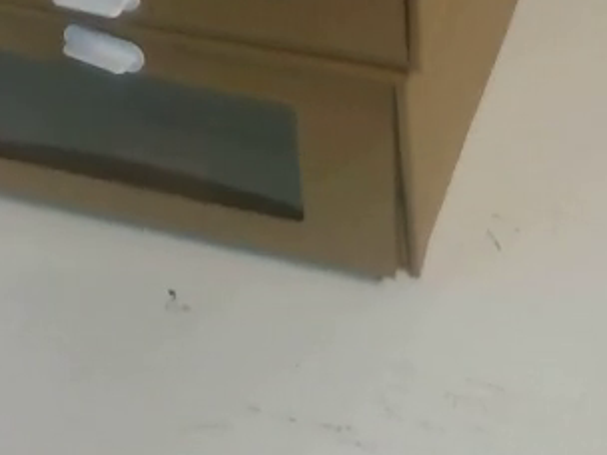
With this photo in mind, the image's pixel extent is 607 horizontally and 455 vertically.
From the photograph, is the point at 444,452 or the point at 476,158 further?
the point at 476,158

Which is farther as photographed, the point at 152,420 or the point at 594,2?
the point at 594,2

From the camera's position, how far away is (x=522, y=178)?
631 millimetres

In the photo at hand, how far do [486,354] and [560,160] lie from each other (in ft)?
0.41

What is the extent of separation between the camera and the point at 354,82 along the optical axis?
0.49m

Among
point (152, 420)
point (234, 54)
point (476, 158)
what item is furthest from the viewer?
point (476, 158)

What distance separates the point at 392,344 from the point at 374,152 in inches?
4.08

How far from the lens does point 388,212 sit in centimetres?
55.3

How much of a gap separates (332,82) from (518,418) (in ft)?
0.57

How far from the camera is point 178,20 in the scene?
0.50 meters

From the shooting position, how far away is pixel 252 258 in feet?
2.03

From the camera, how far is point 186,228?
0.62 m

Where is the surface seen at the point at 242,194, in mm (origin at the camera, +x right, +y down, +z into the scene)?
(-30, -16, 589)

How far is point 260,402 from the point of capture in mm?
565

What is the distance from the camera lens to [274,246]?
1.991 ft

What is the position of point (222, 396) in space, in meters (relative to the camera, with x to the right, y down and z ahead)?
(-0.038, 0.080, 0.569)

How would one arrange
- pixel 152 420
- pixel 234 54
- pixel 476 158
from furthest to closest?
pixel 476 158, pixel 152 420, pixel 234 54

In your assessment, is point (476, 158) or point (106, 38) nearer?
point (106, 38)

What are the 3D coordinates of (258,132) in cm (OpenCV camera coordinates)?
(-2.0, -4.3, 54.7)

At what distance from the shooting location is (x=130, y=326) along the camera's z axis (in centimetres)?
60.1

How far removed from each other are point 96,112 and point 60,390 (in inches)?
5.35

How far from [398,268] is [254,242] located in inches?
2.91

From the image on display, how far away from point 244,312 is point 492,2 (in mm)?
202
